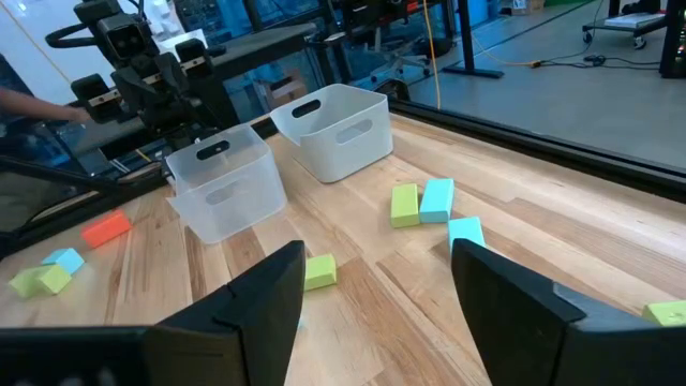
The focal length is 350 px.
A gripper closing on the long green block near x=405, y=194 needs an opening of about 1.1 inches.
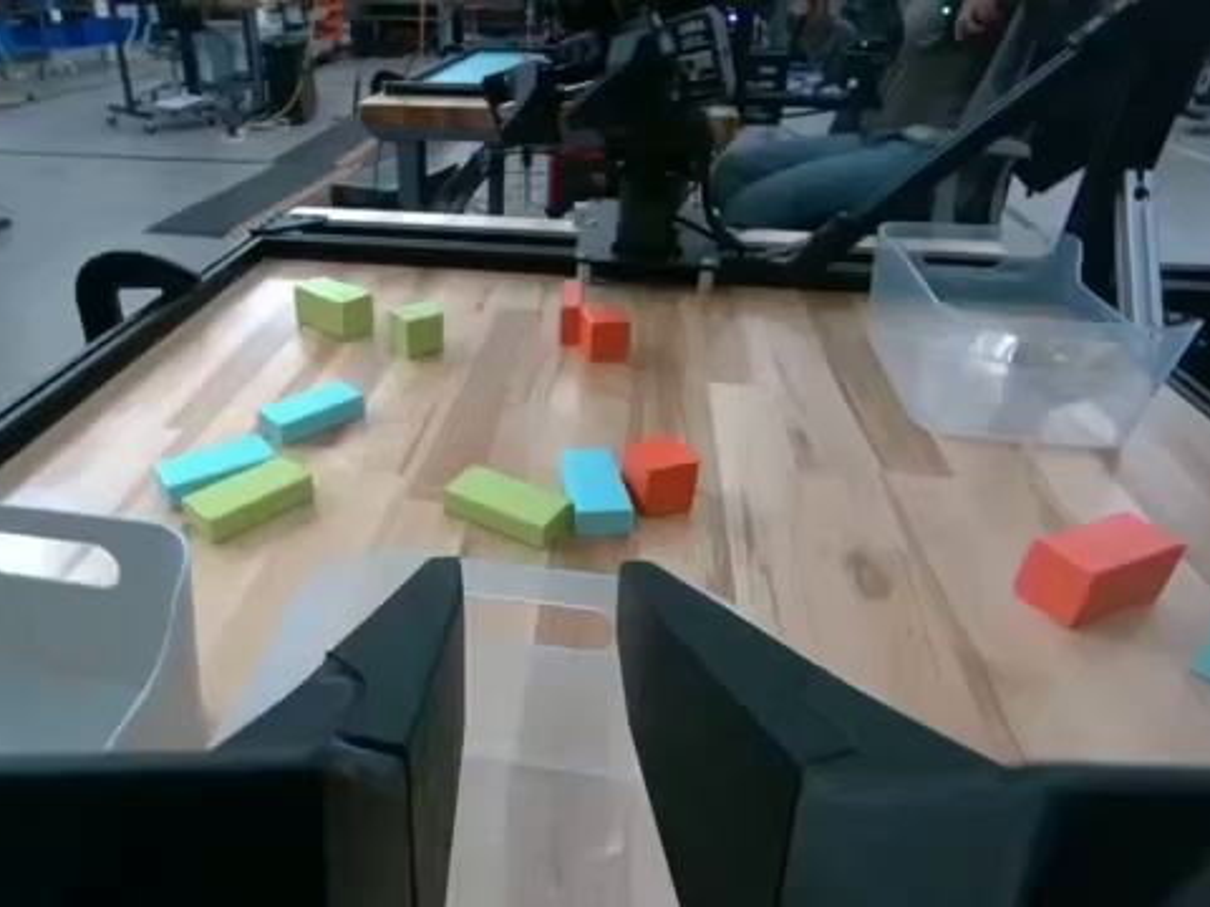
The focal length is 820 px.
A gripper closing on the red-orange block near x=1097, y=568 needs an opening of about 1.5 inches.
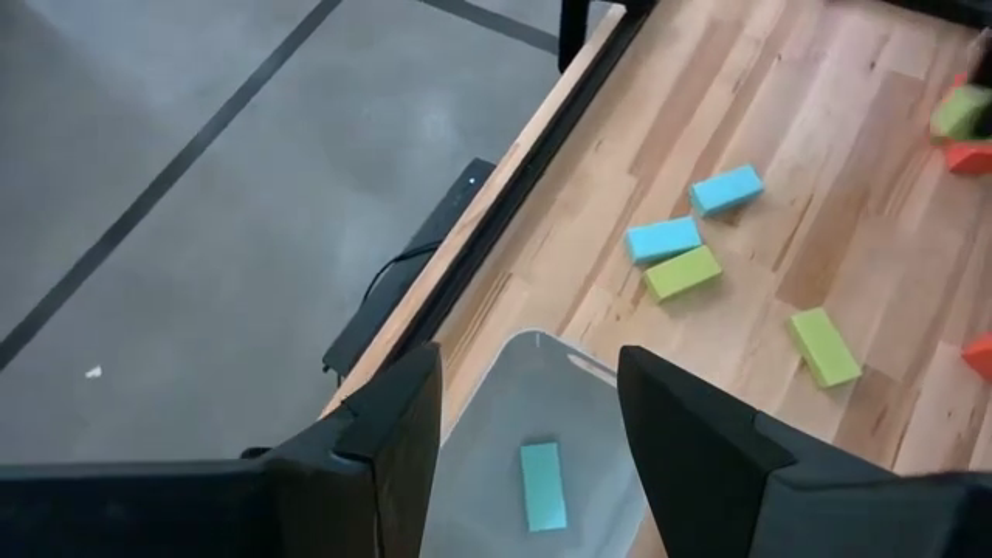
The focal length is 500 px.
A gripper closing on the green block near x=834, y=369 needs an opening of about 1.4 inches.
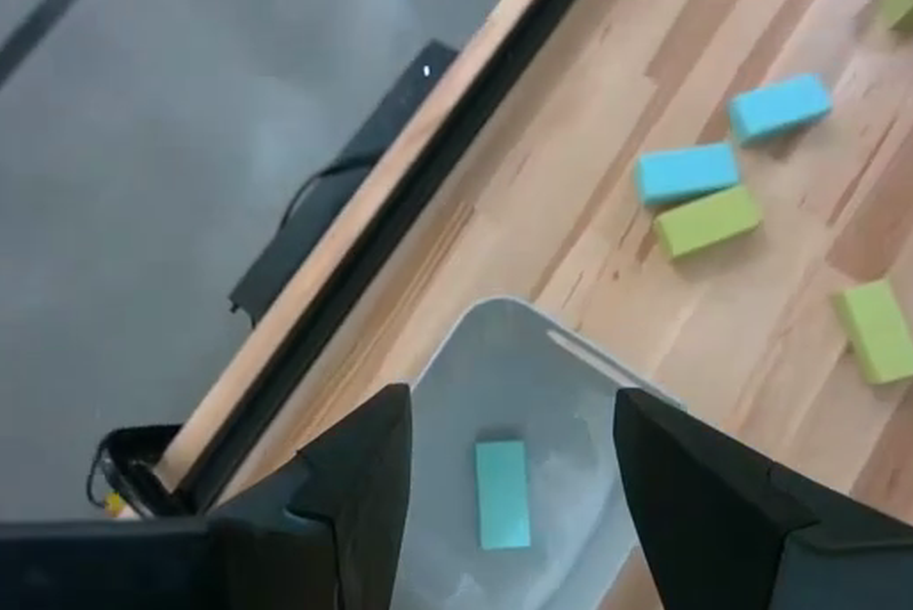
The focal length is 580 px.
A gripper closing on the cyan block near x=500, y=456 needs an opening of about 1.1 inches.
